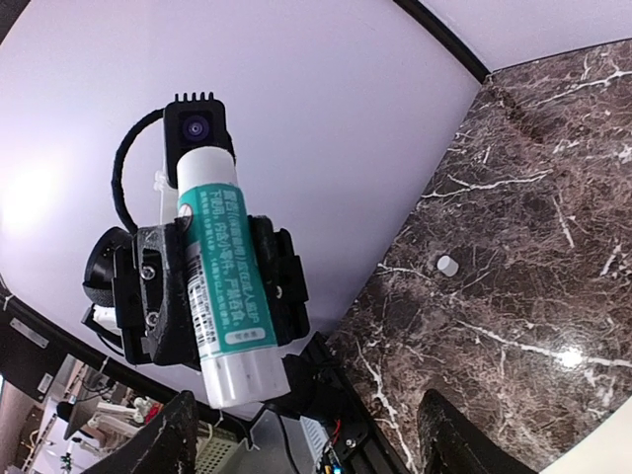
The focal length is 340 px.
Q1. Tell me how far into the scene the teal-labelled glue stick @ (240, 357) sits, measured from the camera. Measure in centimetres. Format: JSON
A1. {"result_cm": 8.3}

Q2. Along the approach direction, how far is the small white cap @ (446, 266) past the fingertips? Measure in centimetres. Format: JSON
A2. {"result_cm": 32.9}

Q3. Where does the teal-labelled glue stick sit, left or right, with respect to the gripper? Format: JSON
A3. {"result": "left"}

